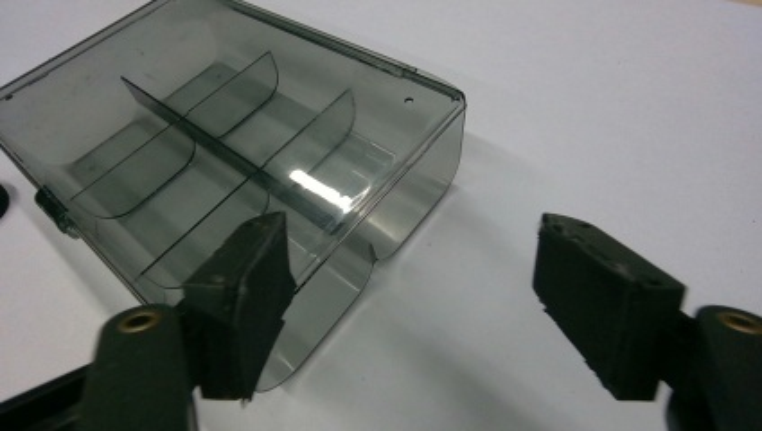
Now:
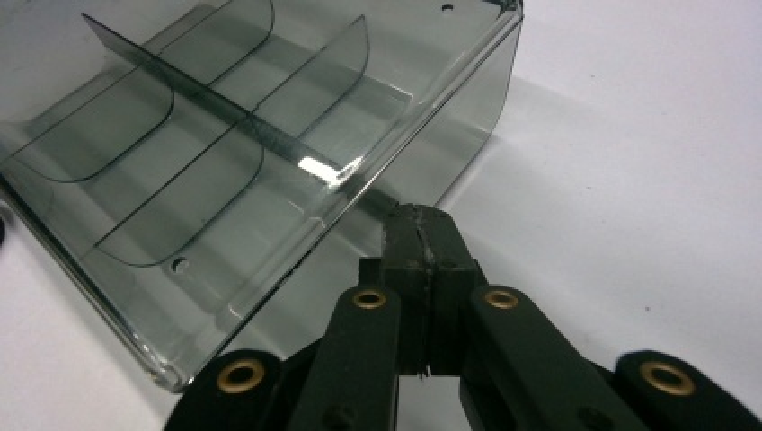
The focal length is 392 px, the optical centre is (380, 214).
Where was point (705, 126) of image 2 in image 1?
[497, 126]
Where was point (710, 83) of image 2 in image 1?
[509, 97]
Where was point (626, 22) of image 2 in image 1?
[467, 53]
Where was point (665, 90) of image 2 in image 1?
[479, 102]
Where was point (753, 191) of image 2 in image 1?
[513, 168]
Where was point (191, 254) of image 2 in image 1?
[136, 211]
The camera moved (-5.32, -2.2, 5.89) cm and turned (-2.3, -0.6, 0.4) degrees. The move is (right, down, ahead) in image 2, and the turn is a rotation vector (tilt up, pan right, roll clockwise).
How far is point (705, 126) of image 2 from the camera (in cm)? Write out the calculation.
Same point in image 1: (497, 126)
Lens distortion: small
Corrected for the turn = (497, 126) rotated by (2.3, 0.6, -0.4) degrees = (502, 108)
Disparity in x = 502 − 705 = -203 px
Pixels from centre = 502 − 380 = 122 px
Depth = (focal length × move right − pixels from centre × move ahead) ÷ disparity = (392 × (-5.32) − 122 × 5.89) ÷ (-203) = (-2085.44 − 718.58) ÷ (-203) = -2804.02 ÷ (-203) = 13.8 cm
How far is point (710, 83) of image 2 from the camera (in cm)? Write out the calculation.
Same point in image 1: (509, 97)
Lens distortion: small
Corrected for the turn = (509, 97) rotated by (2.3, 0.6, -0.4) degrees = (514, 78)
Disparity in x = 514 − 710 = -196 px
Pixels from centre = 514 − 380 = 134 px
Depth = (focal length × move right − pixels from centre × move ahead) ÷ disparity = (392 × (-5.32) − 134 × 5.89) ÷ (-196) = (-2085.44 − 789.26) ÷ (-196) = -2874.7 ÷ (-196) = 14.7 cm
